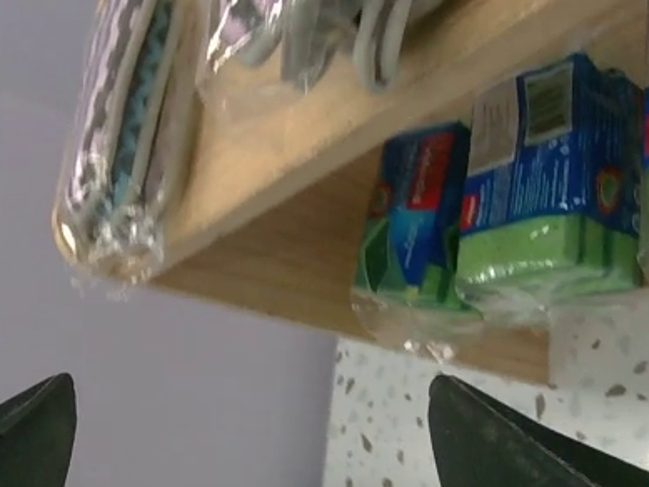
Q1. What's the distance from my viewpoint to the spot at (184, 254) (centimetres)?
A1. 37.2 cm

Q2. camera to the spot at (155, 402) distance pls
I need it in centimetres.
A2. 82.4 cm

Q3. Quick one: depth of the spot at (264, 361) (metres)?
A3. 0.931 m

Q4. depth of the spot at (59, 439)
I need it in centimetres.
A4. 12.9 cm

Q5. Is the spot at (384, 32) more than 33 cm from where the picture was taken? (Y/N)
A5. N

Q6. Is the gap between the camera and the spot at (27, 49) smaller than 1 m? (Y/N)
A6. Y

